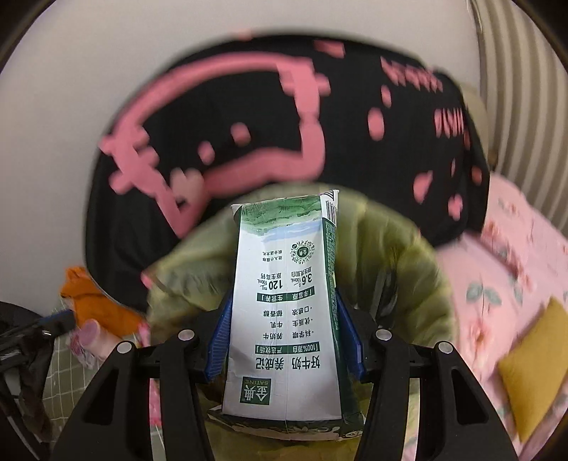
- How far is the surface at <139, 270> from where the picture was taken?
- It's 0.232m away.
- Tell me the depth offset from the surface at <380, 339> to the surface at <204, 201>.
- Something like 0.190m.
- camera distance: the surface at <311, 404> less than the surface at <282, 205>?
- Yes.
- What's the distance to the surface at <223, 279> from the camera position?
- It's roughly 0.169m from the lens.
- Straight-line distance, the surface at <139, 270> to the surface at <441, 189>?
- Around 0.693m, point to point.
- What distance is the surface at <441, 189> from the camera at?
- About 0.487m from the camera.
